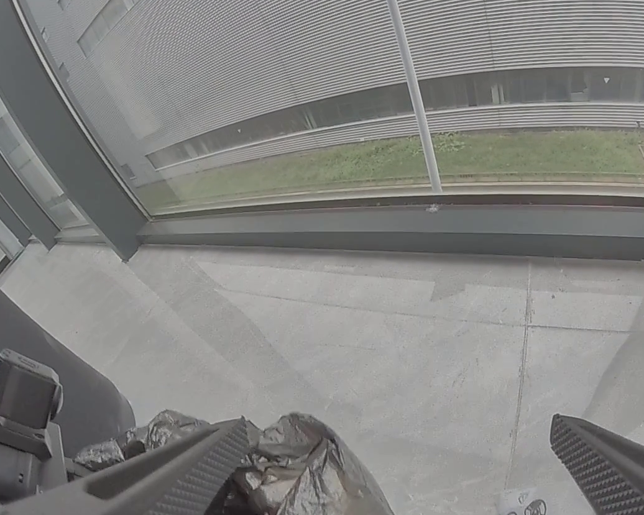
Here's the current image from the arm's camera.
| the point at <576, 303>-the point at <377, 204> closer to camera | the point at <576, 303> |
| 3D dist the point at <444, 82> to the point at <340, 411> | 18.6 inches |
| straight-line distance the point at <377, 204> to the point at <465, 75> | 10.7 inches |
